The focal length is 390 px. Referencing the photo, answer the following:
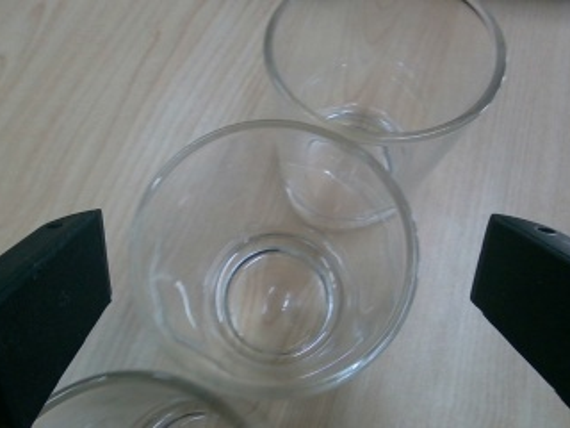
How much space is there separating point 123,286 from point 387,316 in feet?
0.400

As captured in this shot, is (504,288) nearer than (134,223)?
Yes

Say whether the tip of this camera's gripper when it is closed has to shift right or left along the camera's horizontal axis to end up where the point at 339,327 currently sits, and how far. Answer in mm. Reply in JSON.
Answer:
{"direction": "right", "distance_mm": 23}

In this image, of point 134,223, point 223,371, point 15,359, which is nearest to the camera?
point 15,359

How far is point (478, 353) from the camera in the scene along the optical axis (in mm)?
167

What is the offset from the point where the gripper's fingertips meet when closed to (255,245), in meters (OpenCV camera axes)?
(-0.015, 0.007, 0.072)

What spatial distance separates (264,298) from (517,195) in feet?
0.431

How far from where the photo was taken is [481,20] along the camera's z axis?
9.34 inches

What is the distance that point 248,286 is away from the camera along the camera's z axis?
178 mm

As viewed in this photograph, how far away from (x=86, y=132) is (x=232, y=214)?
0.101 m

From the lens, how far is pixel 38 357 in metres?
0.062

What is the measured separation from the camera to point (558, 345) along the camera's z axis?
74 millimetres

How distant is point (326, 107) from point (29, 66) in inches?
7.44

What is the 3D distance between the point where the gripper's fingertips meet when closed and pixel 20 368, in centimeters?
7.2

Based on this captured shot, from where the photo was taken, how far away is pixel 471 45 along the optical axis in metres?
0.228

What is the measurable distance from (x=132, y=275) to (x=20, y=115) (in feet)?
0.423

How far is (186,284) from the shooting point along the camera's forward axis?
0.178m

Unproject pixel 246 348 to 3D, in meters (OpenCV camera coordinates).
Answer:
(-0.017, 0.058, 0.167)

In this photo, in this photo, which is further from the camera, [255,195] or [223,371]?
[255,195]

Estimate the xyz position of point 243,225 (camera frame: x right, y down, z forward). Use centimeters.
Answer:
(-2.1, 0.6, 18.9)

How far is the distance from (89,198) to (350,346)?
0.148 metres

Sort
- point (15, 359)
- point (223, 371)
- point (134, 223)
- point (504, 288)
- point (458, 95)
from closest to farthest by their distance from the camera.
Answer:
1. point (15, 359)
2. point (504, 288)
3. point (223, 371)
4. point (134, 223)
5. point (458, 95)

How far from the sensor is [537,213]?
191 millimetres

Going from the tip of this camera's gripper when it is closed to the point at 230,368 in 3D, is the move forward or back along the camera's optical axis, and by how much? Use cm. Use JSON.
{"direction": "forward", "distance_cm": 4.5}

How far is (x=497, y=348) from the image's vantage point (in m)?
0.168

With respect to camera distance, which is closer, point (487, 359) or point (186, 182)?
point (487, 359)

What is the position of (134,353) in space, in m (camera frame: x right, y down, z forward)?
(-0.067, 0.062, 0.167)
